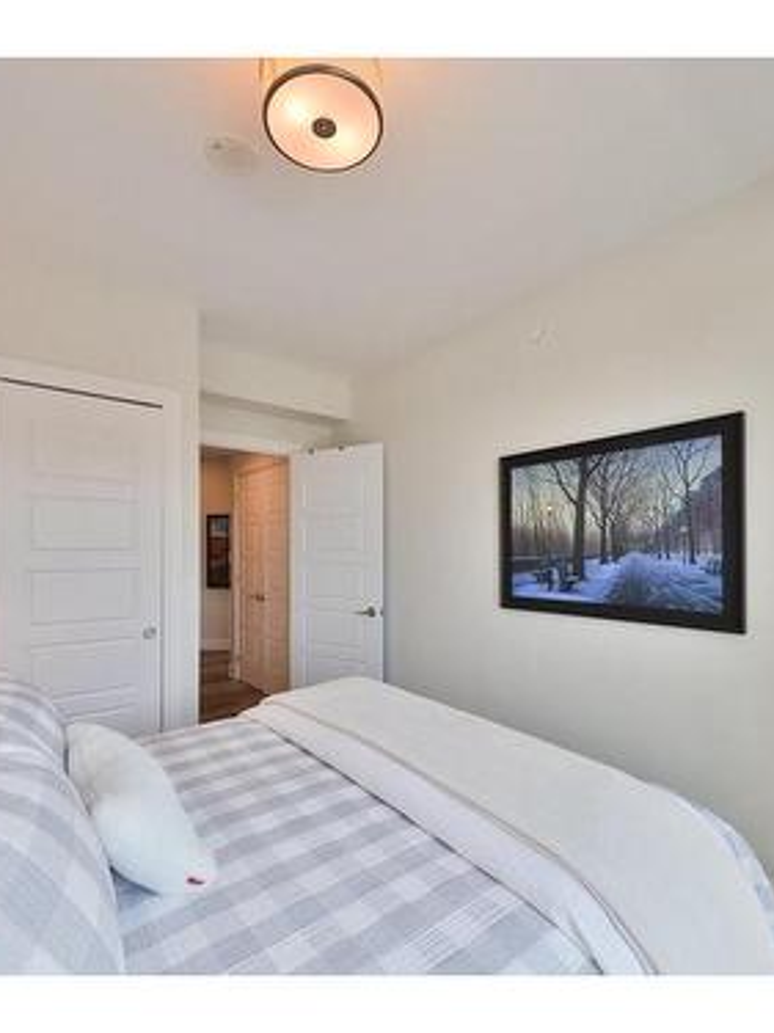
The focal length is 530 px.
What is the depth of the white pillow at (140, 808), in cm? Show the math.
Opposite edges: (87, 723), (179, 894)
True size ≈ 35.3 cm
Apparent size = √((179 − 87)² + (894 − 723)²) = 194 px
Distance = focal length × true size / apparent size = 530 × 35.3 / 194 = 96.4 cm
